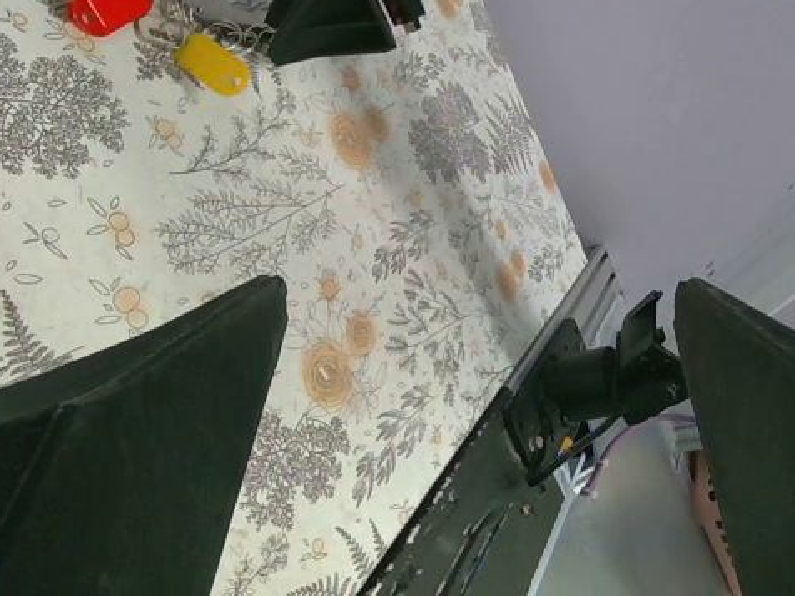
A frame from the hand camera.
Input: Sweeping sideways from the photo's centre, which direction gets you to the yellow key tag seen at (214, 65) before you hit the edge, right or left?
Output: Left
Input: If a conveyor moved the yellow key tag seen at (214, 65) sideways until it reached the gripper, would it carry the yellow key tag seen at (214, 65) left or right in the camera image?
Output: Right
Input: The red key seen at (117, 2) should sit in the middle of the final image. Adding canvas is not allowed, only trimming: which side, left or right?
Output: Right
